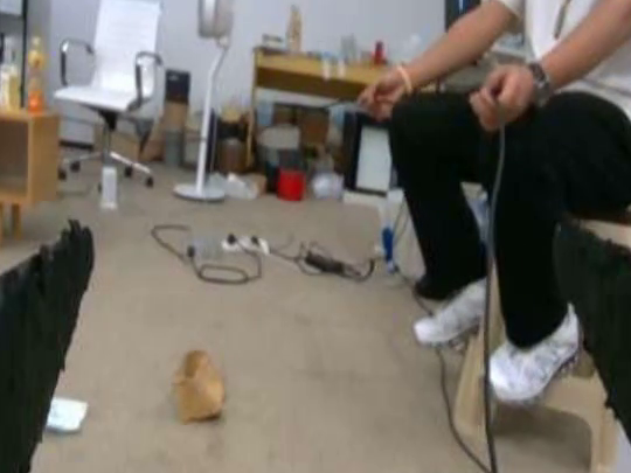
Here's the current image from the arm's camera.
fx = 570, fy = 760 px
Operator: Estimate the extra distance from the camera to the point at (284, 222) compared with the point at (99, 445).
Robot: approx. 7.0 ft
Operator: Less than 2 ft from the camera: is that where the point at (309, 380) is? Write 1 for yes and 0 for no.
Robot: 0
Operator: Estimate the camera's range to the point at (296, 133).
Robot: approx. 14.0 ft
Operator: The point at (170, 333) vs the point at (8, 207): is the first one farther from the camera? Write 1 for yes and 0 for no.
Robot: 0
